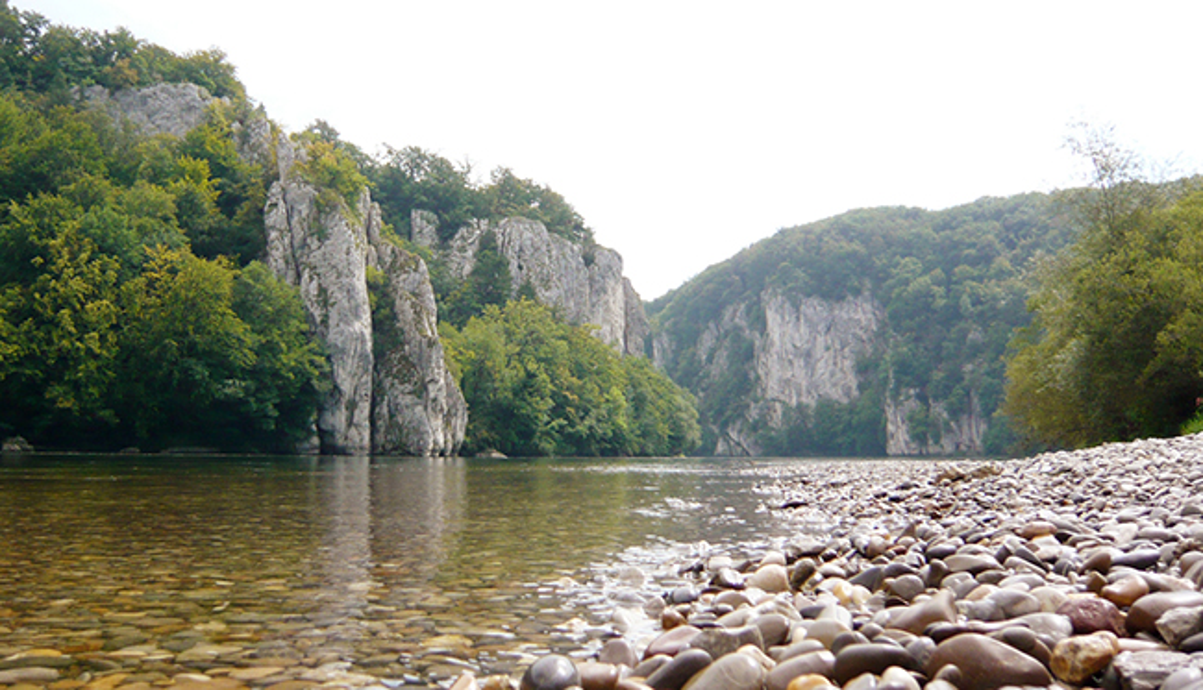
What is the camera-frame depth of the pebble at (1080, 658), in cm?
280.9
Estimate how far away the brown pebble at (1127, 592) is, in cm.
359.6
